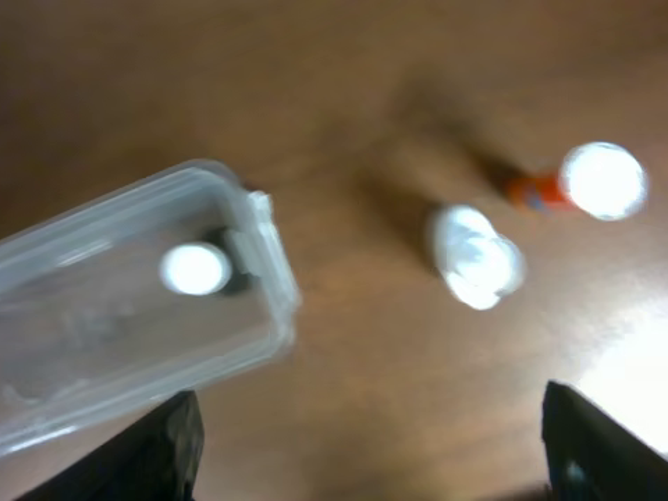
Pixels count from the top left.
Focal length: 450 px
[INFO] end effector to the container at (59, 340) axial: 10 inches
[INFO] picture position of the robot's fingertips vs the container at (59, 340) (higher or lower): lower
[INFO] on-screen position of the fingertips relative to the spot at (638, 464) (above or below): above
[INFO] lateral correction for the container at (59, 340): left
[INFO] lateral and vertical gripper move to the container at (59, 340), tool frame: left by 11 inches, then down by 7 inches
